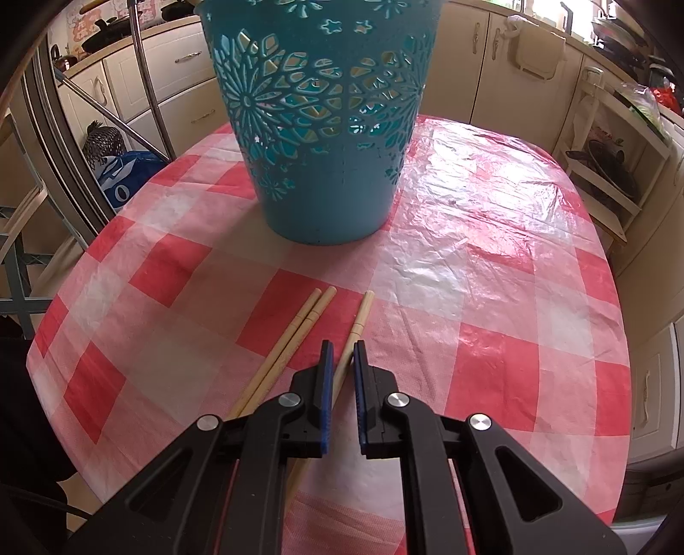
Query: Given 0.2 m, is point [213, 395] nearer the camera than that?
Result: yes
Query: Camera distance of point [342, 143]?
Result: 0.108 m
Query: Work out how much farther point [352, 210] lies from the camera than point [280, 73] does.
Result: 0.074 m
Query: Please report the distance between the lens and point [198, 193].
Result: 0.210 m
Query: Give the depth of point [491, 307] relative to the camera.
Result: 0.143 m
